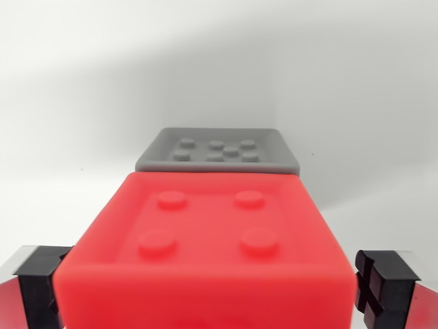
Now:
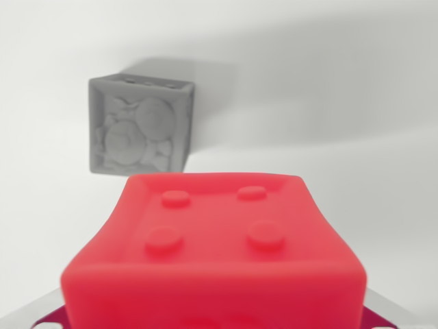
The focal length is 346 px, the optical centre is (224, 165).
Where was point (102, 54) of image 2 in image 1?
[140, 103]
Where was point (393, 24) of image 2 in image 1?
out of view
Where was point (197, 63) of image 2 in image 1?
[281, 102]
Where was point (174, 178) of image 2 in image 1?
moved
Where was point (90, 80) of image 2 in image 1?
[139, 164]
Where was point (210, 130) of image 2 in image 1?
hidden
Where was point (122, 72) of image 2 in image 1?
[170, 125]
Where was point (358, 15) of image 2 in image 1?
out of view
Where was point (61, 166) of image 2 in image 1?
hidden
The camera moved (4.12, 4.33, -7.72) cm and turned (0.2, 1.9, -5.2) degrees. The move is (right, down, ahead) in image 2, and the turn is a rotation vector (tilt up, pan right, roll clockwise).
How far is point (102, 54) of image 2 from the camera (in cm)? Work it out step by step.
Same point in image 1: (140, 103)
Lens distortion: small
With the camera's turn undone = (140, 103) rotated by (-0.2, -1.9, 5.2) degrees = (134, 96)
Parallax in y = 96 − 54 = 42 px
Pixels from centre = 96 − 165 = -69 px
Depth = (focal length × move down − pixels from centre × move ahead) / parallax = (346 × 4.33 − (-69) × (-7.72)) / 42 = (1498.18 − 532.68) / 42 = 965.5 / 42 = 23.0 cm
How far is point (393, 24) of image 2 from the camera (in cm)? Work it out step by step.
Same point in image 1: out of view, so can't triangulate
Depth by eye ≈ 22.7 cm
